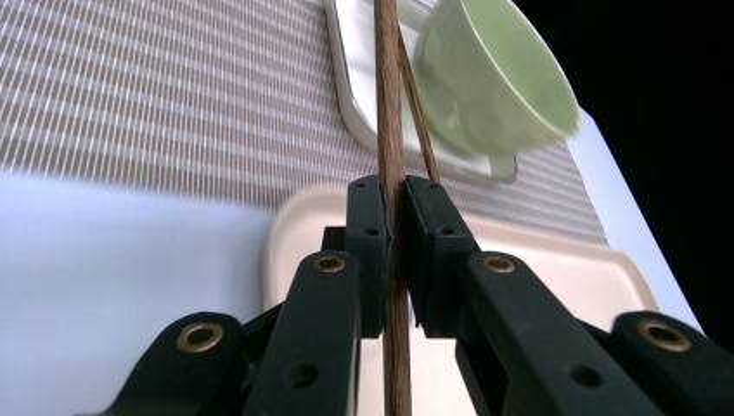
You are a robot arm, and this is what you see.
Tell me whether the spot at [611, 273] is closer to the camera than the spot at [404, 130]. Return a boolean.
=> false
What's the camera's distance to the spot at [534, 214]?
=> Maybe 29.6 cm.
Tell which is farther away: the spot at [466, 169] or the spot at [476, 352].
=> the spot at [466, 169]
